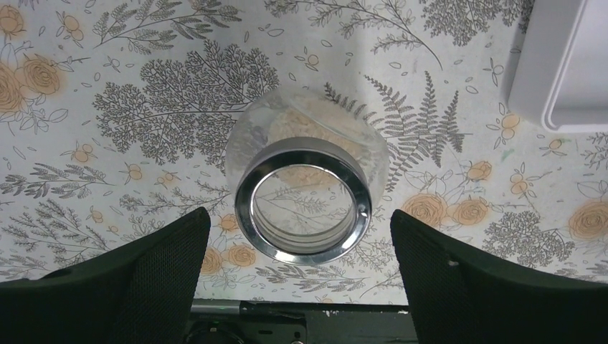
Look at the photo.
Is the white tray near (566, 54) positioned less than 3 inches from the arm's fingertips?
no
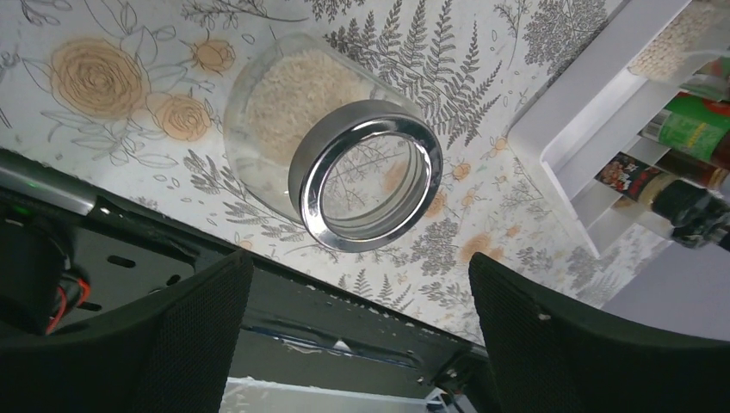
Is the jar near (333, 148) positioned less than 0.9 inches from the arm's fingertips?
no
